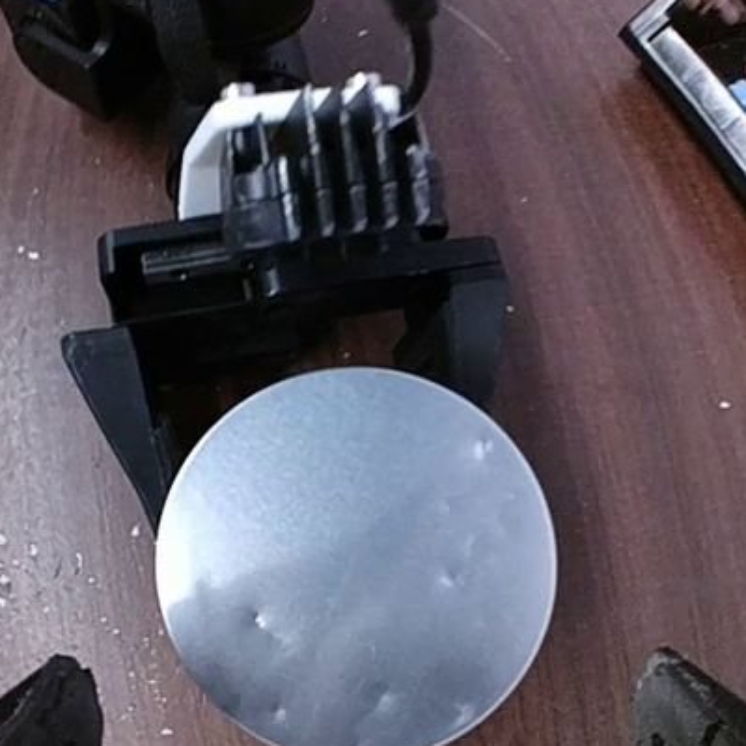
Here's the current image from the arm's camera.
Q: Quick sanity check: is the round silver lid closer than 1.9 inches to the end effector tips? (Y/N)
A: Y
